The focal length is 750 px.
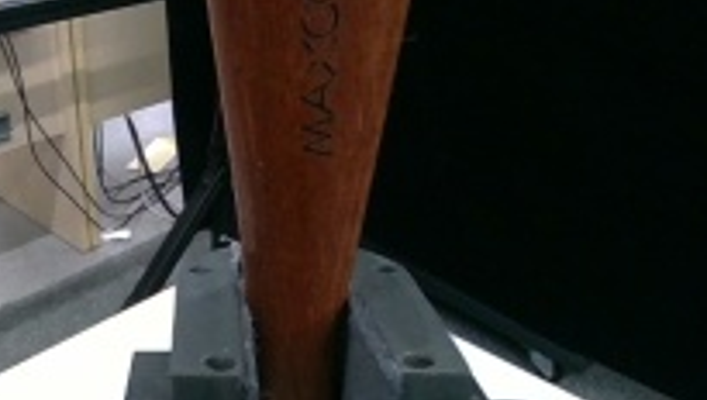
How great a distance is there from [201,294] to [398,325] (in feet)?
0.080

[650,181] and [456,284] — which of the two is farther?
[456,284]

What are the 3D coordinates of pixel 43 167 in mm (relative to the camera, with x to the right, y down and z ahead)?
(-691, -78, 1594)

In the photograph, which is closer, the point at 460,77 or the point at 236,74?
the point at 236,74

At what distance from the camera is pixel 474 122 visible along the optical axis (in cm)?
137.8

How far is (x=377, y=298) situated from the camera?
0.095 metres

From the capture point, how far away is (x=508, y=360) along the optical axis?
1564 millimetres

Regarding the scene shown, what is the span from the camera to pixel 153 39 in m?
1.679

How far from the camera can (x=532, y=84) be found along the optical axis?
1.282m

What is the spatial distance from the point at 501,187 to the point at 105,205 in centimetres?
94.9

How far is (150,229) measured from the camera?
1.851 m

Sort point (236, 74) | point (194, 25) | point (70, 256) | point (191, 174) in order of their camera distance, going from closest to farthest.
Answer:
point (236, 74)
point (194, 25)
point (191, 174)
point (70, 256)

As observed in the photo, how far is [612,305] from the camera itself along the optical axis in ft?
4.469

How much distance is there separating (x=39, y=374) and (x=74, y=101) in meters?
1.141

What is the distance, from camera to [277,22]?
7.6cm

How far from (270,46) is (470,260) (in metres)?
1.463

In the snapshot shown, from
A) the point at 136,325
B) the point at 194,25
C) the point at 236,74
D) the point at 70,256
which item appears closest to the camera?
the point at 236,74

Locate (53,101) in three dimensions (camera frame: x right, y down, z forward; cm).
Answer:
(-63.2, -21.2, 152.0)

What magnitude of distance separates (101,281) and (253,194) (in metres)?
1.658

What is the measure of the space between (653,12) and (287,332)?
114.3 cm

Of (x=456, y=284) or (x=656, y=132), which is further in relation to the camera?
(x=456, y=284)

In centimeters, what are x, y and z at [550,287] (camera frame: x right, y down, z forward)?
(34.4, 16.2, 143.1)

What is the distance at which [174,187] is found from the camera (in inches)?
78.21
